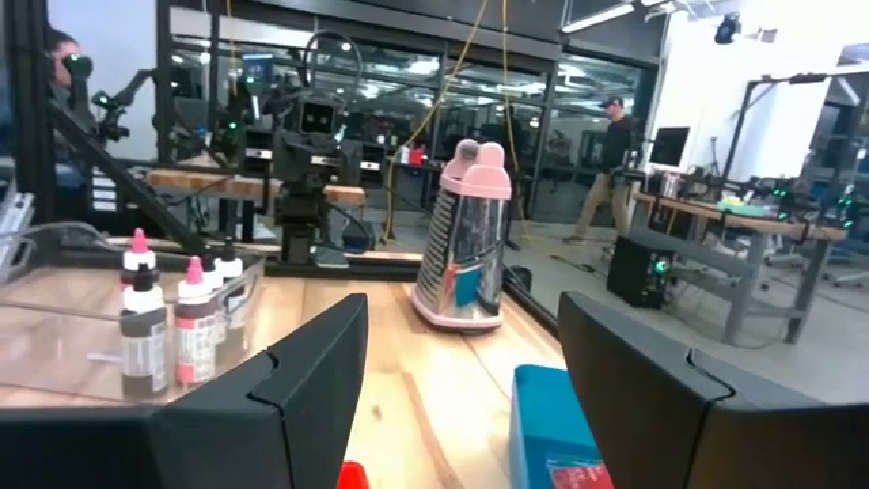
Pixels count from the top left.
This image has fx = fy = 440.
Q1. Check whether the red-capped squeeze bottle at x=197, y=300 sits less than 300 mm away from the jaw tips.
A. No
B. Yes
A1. A

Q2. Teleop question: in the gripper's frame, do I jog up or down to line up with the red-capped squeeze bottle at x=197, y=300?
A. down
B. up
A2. A

